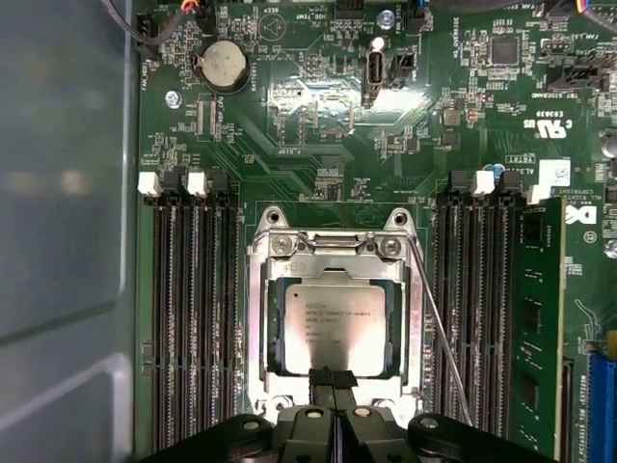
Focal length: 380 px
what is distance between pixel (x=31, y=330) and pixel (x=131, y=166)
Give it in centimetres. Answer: Approx. 8.1 cm
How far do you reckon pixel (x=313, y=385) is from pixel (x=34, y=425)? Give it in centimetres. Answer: Approx. 9.2 cm
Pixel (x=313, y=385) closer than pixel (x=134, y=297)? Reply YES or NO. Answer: YES
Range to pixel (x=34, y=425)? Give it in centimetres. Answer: Approx. 12.1 cm
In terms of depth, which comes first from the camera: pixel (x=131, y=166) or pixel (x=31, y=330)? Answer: Pixel (x=31, y=330)
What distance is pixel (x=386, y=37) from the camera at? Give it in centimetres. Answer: Approx. 16.7 cm
